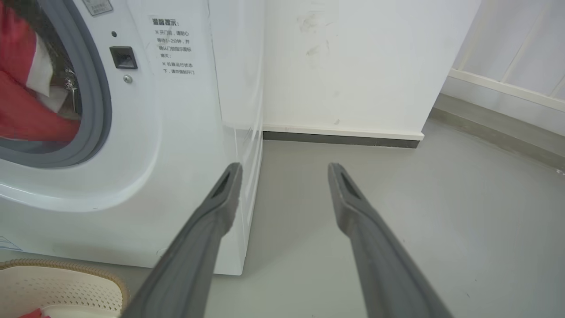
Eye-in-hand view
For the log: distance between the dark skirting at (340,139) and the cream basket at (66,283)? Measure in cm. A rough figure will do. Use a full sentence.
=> The distance separating the dark skirting at (340,139) and the cream basket at (66,283) is roughly 94 cm.
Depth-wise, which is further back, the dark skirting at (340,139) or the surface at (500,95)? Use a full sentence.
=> In this photo, of the dark skirting at (340,139) and the surface at (500,95), the more distant one is the surface at (500,95).
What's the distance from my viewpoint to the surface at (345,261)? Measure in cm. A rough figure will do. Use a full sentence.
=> From the lens, the surface at (345,261) is about 55 cm away.
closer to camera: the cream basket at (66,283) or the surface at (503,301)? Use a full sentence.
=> Between the cream basket at (66,283) and the surface at (503,301), the one closer to the camera is the cream basket at (66,283).
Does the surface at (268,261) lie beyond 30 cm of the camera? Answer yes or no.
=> yes
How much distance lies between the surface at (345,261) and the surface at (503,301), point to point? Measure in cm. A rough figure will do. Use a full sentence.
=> The Euclidean distance from the surface at (345,261) to the surface at (503,301) measures 37 cm.
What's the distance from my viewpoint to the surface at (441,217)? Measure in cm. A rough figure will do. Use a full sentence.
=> The surface at (441,217) lies at roughly 66 cm from the camera.
